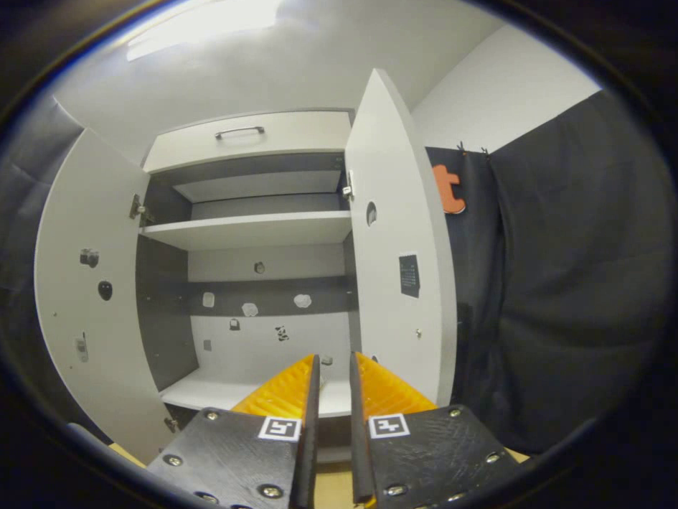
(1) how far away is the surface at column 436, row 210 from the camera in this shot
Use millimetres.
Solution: 174 mm
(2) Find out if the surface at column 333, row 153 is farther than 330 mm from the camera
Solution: yep
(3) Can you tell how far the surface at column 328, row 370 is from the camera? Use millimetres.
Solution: 632 mm
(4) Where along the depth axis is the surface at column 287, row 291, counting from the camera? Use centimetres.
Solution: 67 cm
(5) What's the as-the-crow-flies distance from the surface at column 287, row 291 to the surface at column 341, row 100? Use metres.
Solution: 2.02 m
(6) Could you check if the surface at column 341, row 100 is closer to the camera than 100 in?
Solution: yep
